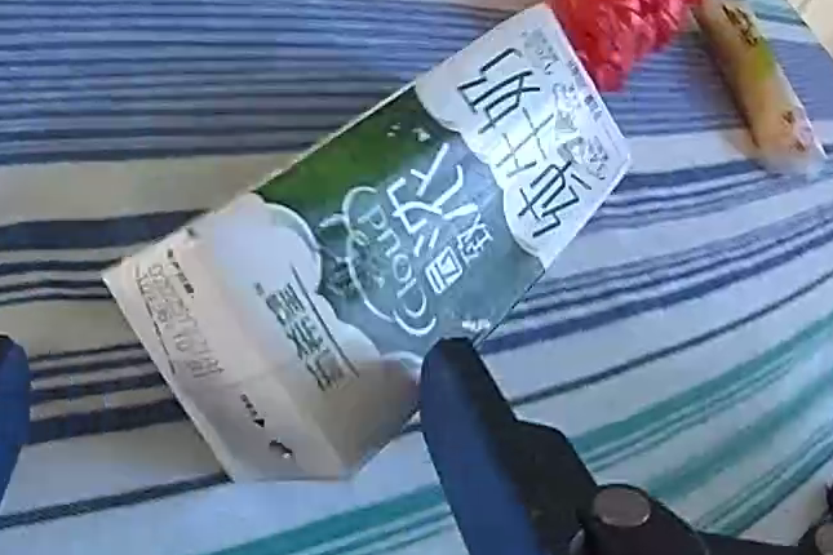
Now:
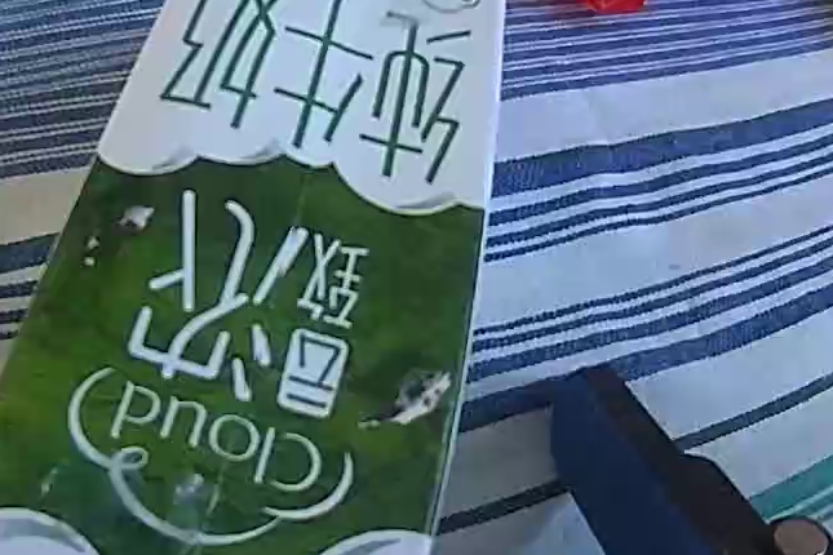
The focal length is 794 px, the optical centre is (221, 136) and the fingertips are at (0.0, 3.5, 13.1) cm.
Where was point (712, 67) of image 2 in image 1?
[650, 134]
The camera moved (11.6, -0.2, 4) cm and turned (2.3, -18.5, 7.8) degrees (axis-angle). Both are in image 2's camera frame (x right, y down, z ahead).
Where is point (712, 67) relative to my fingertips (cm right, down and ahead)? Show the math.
Match in image 1: (650, 134)
Lens distortion: large, but it mostly cancels out here
Without the rotation = (650, 134) rotated by (-2.3, 18.5, -7.8) degrees = (1064, 74)
Parallax in x = 1064 - 712 = 352 px
Pixels from centre = 1064 - 221 = 843 px
Depth = (focal length · move right - pixels from centre · move ahead) / parallax = (794 · 11.6 - 843 · 4) / 352 = (9210.4 - 3372) / 352 = 5838.4 / 352 = 16.6 cm
Right of the camera ≈ 11.9 cm
Down from the camera ≈ -1.7 cm
From the fingertips = (right, down, depth) - fingertips = (11.9, -1.7, 16.6) - (0.0, 3.5, 13.1) = (11.9, -5.2, 3.5) cm
Is that point where the fingertips would close? no
